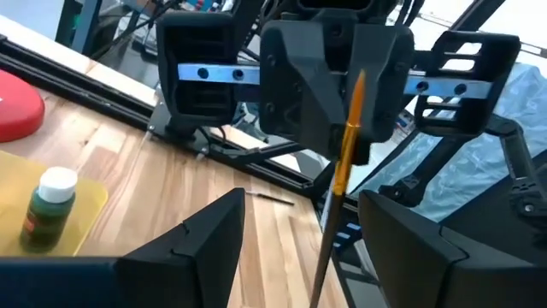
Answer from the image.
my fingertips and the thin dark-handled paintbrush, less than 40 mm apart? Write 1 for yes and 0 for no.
1
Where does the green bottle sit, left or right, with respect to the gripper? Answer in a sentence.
Measured against the claw, the green bottle lies left.
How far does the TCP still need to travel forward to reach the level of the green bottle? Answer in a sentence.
Ignoring sideways offset, the green bottle is ahead of the fingertips along the gripper's pointing direction by 127 mm.
